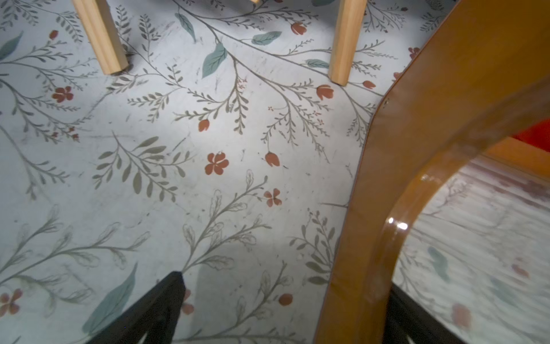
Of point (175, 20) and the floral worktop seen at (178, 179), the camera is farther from point (175, 20).
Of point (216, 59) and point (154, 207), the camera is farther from point (216, 59).
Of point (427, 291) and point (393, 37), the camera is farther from point (393, 37).
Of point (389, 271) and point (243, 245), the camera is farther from point (243, 245).
